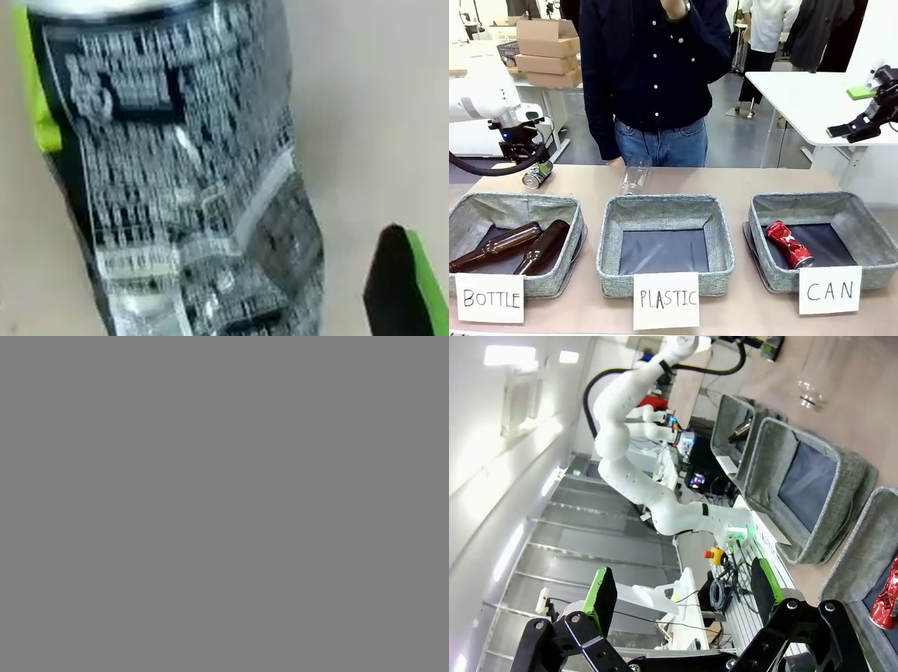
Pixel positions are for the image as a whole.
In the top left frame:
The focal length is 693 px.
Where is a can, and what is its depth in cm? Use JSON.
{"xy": [172, 201], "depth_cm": 12.8}
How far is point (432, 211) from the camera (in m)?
0.190
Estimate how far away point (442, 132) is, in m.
0.180
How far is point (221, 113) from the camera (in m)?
0.124
